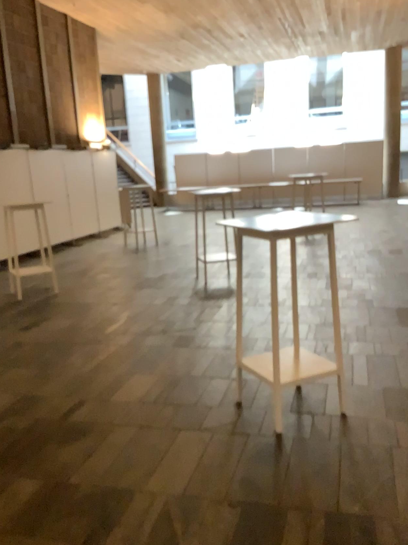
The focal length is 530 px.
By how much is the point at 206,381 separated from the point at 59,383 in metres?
1.10

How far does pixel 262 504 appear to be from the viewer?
93.5 inches

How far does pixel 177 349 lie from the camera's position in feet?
14.3

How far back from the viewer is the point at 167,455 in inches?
111

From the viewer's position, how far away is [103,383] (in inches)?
152

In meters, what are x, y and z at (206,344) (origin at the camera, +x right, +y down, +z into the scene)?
(0.02, 0.60, 4.43)

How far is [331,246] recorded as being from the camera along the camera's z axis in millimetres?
2994

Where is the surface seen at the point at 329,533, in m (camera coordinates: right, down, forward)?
(0.51, 1.07, 2.16)

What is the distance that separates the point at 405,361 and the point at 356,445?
139 cm

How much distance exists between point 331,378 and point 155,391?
1.22 metres

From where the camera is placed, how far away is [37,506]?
2.47 meters

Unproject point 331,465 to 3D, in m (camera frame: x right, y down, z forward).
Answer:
(0.65, 0.98, 2.67)

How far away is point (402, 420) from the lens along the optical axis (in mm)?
3099

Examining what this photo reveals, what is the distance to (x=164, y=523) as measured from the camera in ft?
7.50

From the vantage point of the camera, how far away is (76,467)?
2.77 meters
